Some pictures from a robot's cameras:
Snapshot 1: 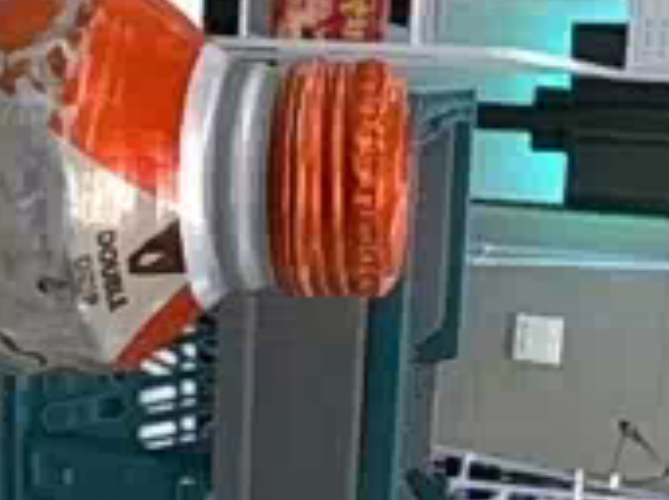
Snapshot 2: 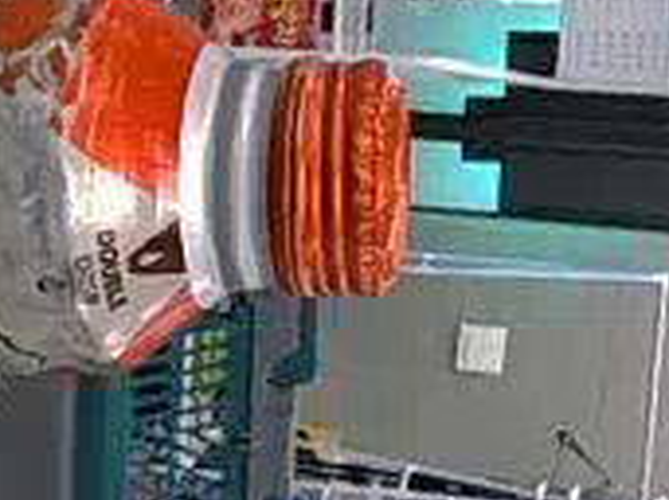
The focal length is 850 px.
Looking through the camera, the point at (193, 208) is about 0.13 metres away.
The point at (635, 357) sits 2.23 metres from the camera.
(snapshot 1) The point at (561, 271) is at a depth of 2.29 metres.
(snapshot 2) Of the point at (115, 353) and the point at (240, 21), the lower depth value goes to the point at (115, 353).
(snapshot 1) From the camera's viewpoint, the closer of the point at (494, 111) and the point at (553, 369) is the point at (494, 111).
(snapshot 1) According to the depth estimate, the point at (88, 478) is 0.30 metres from the camera.
